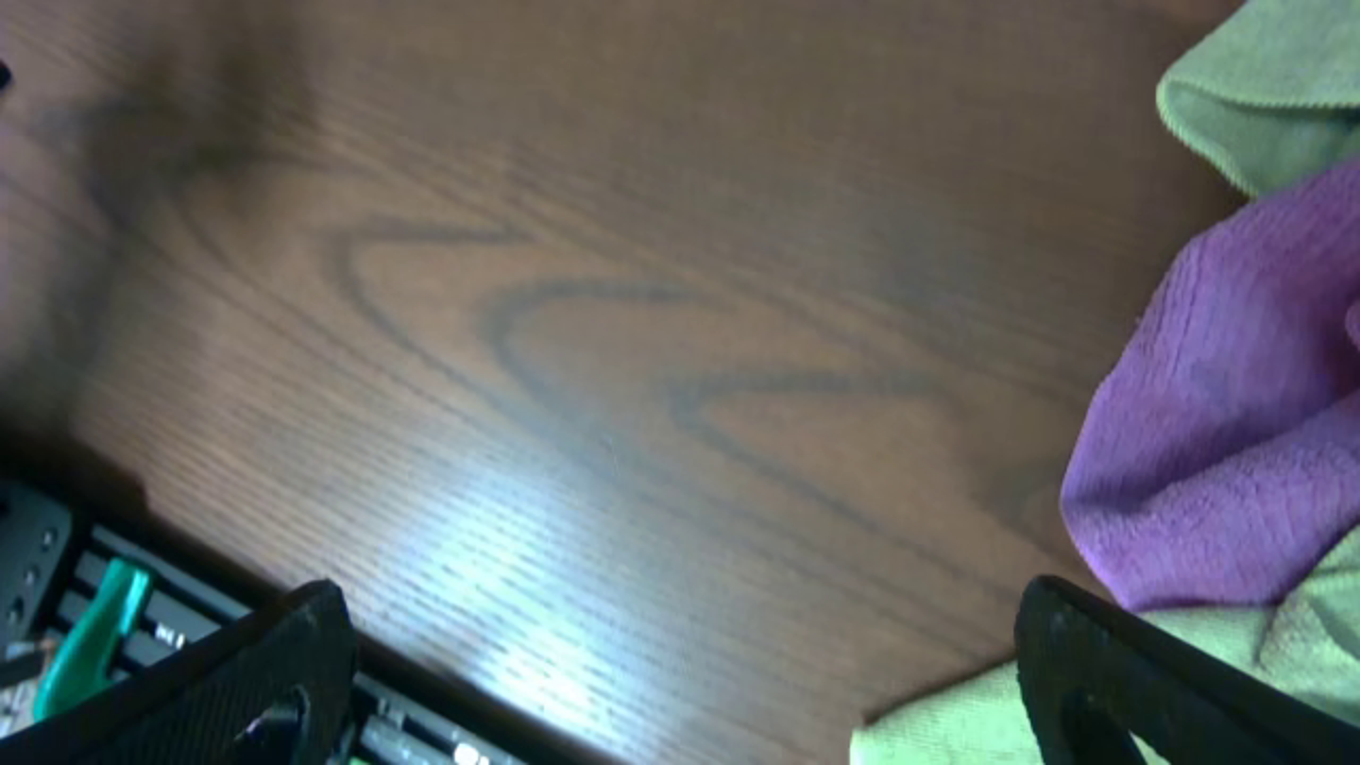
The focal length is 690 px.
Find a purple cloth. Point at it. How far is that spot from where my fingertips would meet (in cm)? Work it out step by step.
Where the fingertips would meet: pixel (672, 632), depth ≈ 9.5 cm
Purple cloth: pixel (1212, 485), depth ≈ 23.0 cm
Forward = object depth - fingertip depth = 23.0 - 9.5 = 13.5 cm
Right of the fingertips ≈ 18.2 cm
Down from the fingertips ≈ 0.1 cm
Distance = sqrt(forward^2 + right^2 + down^2) = sqrt(13.5^2 + 18.2^2 + 0.1^2) = 22.7 cm
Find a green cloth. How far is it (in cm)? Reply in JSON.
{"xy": [1259, 94], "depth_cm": 24.5}
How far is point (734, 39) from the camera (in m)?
0.320
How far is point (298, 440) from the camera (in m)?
0.340
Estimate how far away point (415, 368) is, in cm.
33.2
